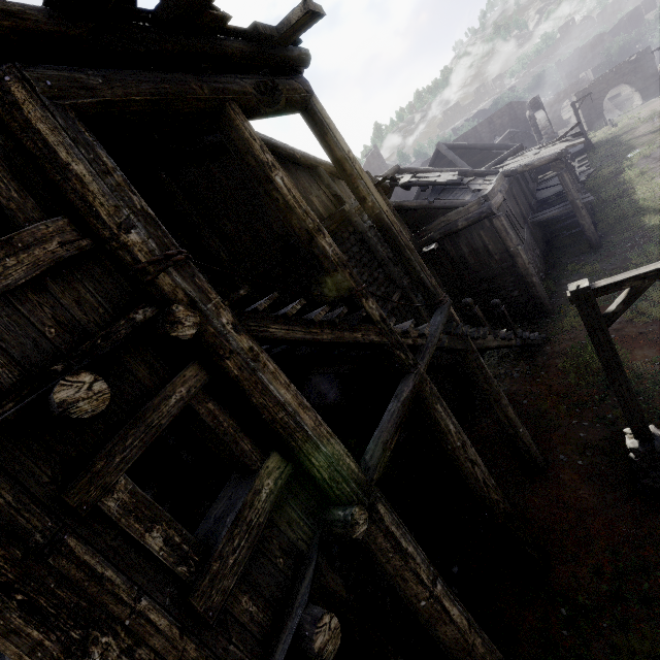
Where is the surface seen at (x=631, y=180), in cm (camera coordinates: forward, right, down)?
(1973, 1804, -891)

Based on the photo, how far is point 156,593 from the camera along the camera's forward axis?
8.02 ft

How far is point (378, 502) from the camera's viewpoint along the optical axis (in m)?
3.94

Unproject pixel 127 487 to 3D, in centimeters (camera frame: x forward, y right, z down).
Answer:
(248, -152, 118)

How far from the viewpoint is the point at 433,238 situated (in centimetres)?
1454

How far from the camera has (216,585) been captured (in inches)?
104

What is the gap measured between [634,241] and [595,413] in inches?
415

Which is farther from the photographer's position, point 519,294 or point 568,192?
point 568,192

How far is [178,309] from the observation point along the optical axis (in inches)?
115

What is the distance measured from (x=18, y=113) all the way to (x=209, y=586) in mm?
4079

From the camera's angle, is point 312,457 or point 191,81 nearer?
point 312,457

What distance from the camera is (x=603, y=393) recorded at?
919cm

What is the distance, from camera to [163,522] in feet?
8.40

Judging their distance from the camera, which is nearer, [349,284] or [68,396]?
[68,396]

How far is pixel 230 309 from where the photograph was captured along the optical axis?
3.48 meters

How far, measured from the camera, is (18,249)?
248 centimetres

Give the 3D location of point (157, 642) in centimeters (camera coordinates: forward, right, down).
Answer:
(235, -123, 223)

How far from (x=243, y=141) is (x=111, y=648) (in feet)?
16.7

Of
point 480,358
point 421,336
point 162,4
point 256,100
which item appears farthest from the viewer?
point 480,358

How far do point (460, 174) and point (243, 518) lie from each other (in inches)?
729

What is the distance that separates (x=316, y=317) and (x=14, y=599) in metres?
3.28

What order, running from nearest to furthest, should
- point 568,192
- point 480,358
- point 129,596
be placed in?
1. point 129,596
2. point 480,358
3. point 568,192

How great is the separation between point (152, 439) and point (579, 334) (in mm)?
13734
